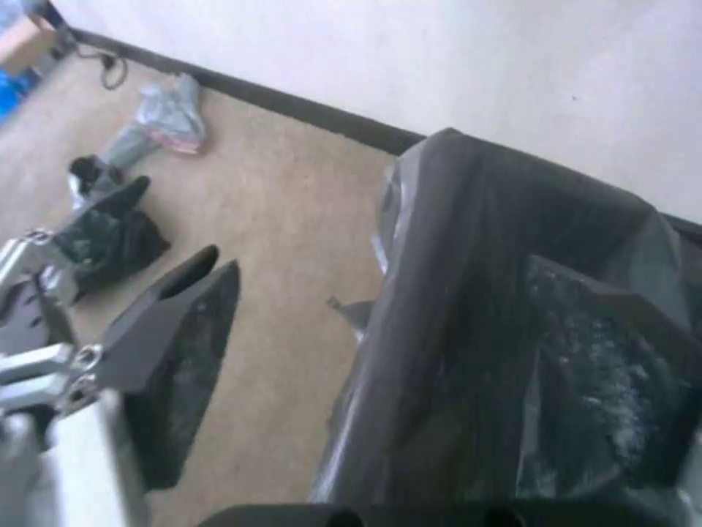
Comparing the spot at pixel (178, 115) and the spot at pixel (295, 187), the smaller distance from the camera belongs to the spot at pixel (295, 187).
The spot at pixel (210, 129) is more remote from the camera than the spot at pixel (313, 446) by 40.9 centimeters.
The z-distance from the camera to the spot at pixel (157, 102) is 93.3 centimeters.
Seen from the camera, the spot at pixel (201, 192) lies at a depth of 86.6 centimeters.
